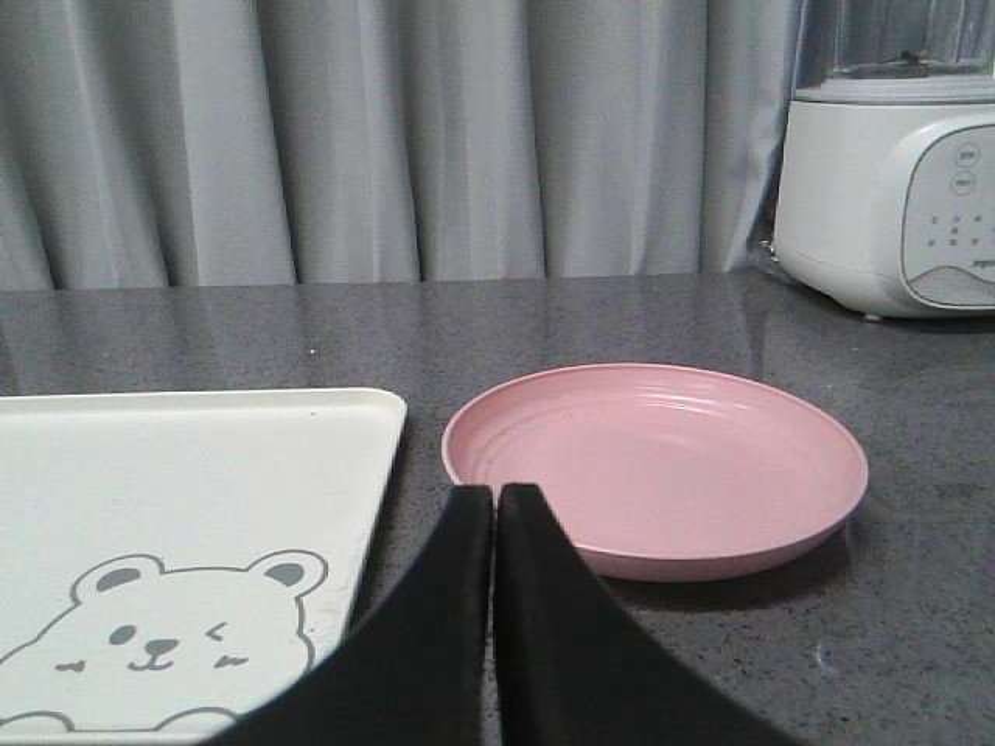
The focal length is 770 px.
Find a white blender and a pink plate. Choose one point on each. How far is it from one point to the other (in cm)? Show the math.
White blender: at (886, 195), depth ≈ 56.2 cm
Pink plate: at (675, 473), depth ≈ 39.0 cm
Gap across the image ≈ 25.9 cm
Depth gap = 56.2 - 39.0 = 17.2 cm
Straight-line distance = sqrt(gap across the image^2 + depth gap^2) = sqrt(25.9^2 + 17.2^2) = 31.1 cm
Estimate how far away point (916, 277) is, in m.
0.570
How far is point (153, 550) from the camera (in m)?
0.348
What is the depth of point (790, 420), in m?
0.409
